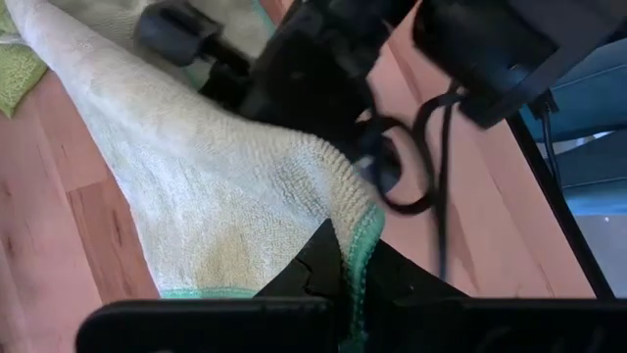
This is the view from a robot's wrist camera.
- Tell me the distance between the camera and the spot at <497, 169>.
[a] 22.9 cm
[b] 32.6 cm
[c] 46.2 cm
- b
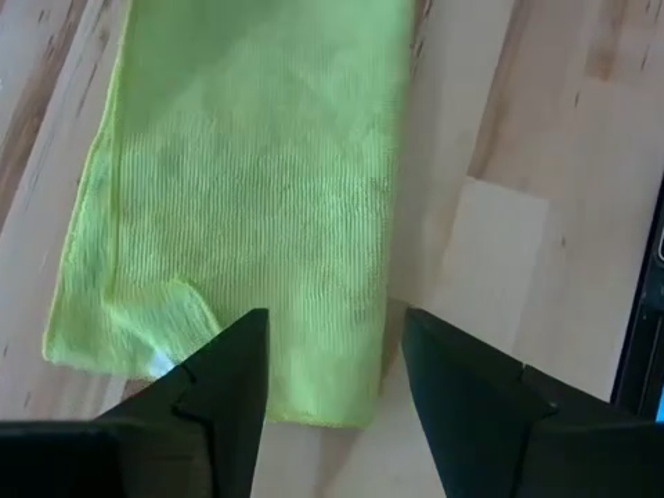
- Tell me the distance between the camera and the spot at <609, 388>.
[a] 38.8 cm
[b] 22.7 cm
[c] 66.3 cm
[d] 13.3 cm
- b
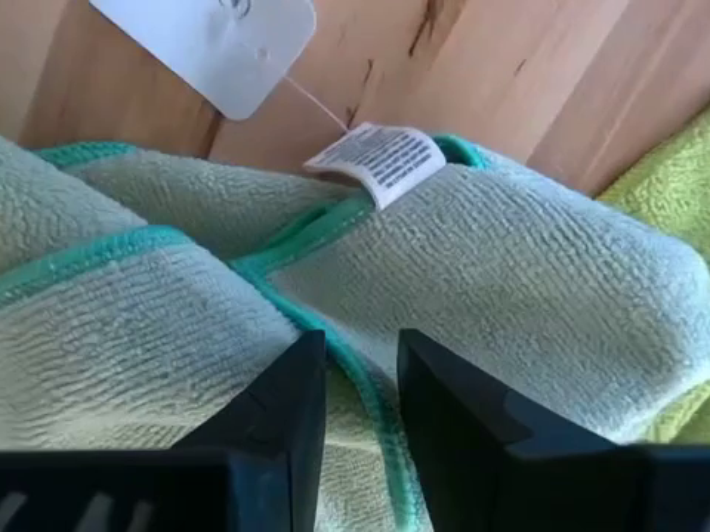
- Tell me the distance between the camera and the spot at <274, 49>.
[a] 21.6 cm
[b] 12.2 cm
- b
